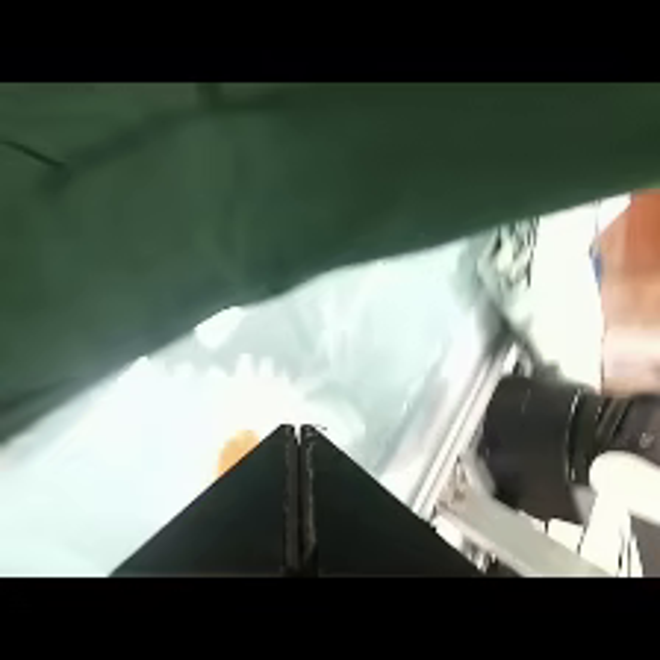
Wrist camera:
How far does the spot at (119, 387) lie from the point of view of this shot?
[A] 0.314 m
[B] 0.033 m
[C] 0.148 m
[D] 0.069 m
[A] 0.314 m
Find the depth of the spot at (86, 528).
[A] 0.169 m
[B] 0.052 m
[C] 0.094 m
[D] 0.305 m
[D] 0.305 m
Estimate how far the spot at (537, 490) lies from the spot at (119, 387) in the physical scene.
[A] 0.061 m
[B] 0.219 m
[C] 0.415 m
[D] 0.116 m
[C] 0.415 m
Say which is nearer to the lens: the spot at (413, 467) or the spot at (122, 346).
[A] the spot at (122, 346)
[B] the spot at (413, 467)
[A] the spot at (122, 346)
